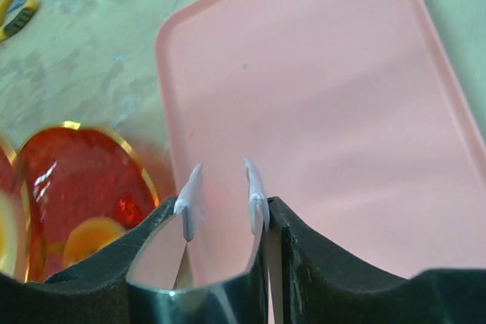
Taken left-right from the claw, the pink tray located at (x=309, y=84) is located 6.6 cm right.
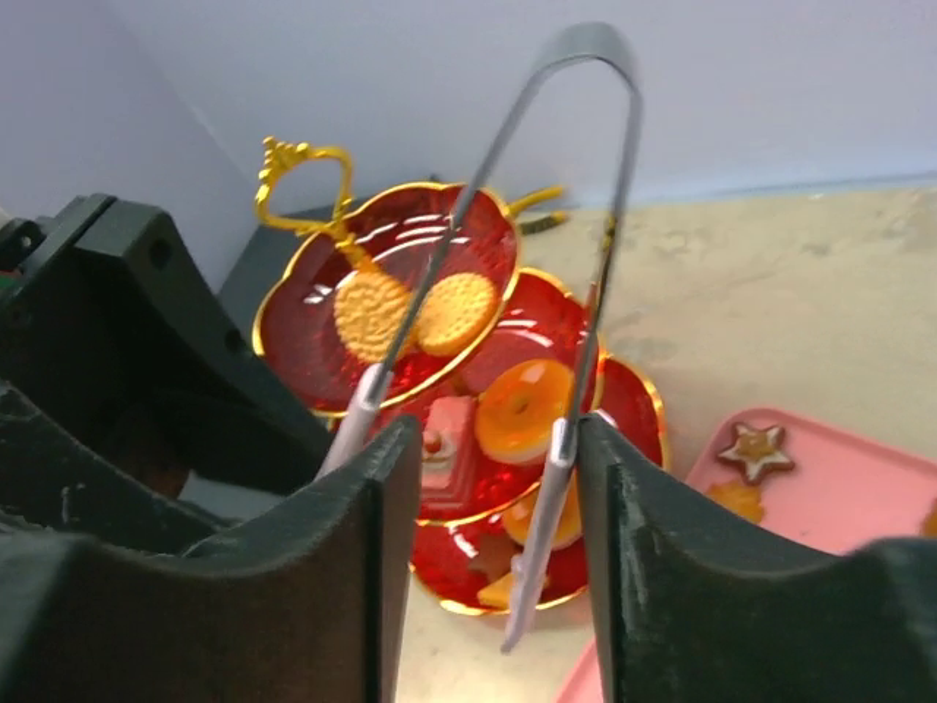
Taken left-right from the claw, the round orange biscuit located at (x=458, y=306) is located 2.1 cm left.
